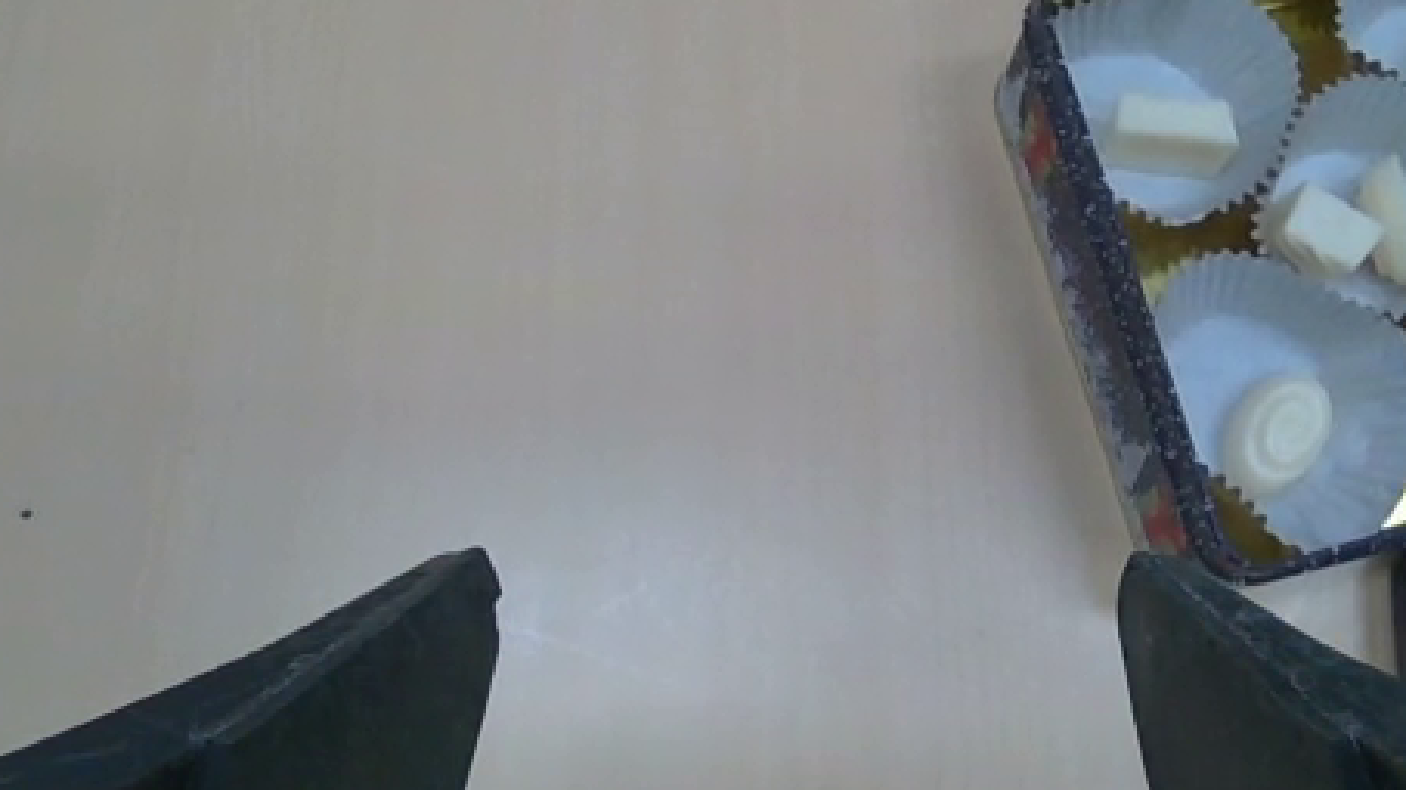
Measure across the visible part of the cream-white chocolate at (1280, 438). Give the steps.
True size ≈ 2.6 cm
Opposite edges: (1241, 399), (1309, 467)
Size in the image = sqrt((1309 - 1241)^2 + (467 - 399)^2) = 96 px
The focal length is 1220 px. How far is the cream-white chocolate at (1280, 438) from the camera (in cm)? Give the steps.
Distance = focal length * true size / size in the image = 1220 * 2.6 / 96 = 33.0 cm
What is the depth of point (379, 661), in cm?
11.5
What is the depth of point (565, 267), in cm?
34.3
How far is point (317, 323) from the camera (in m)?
0.333
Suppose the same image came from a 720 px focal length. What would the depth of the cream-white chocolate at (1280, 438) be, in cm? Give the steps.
Distance = focal length * true size / size in the image = 720 * 2.6 / 96 = 19.5 cm
